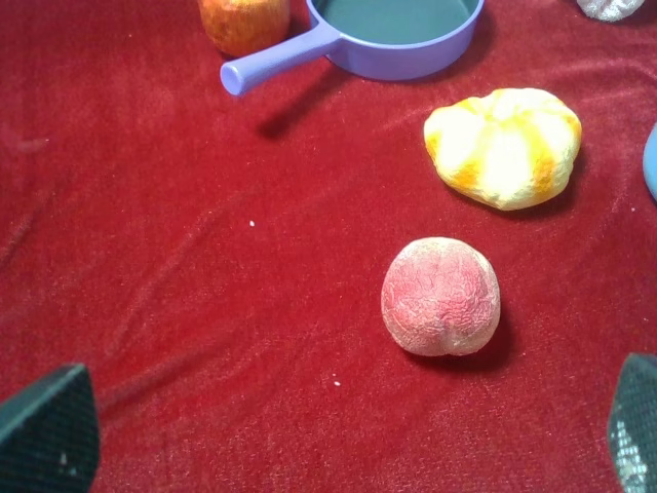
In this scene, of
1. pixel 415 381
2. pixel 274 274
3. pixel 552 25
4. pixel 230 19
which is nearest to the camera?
pixel 415 381

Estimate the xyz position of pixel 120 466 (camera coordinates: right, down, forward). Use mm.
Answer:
(-115, 124, 349)

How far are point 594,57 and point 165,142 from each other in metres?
0.352

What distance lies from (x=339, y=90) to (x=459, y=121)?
11.1 cm

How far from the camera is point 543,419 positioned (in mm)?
360

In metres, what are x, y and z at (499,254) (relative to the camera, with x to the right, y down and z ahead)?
(0.115, 0.007, 0.418)

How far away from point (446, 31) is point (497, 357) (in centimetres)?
28.9

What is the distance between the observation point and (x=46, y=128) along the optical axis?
48.4 centimetres

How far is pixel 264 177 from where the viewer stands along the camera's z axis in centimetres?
45.6

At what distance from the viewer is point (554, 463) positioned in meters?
0.347

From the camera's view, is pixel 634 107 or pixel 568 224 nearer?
pixel 568 224

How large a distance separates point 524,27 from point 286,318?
0.334 metres

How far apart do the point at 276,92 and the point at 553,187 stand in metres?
0.225

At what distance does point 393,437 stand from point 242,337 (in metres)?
0.109

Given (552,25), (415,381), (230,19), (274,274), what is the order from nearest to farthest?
(415,381)
(274,274)
(230,19)
(552,25)

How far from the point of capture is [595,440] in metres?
0.353

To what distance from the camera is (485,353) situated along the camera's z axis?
1.250 feet

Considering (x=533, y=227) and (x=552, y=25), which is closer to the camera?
(x=533, y=227)

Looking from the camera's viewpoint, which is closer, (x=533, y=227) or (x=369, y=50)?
(x=533, y=227)

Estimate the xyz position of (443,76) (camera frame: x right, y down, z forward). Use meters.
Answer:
(0.094, -0.135, 0.507)

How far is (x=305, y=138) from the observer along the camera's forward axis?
0.475 metres

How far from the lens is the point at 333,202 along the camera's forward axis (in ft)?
1.455

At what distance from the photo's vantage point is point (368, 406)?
0.365 m
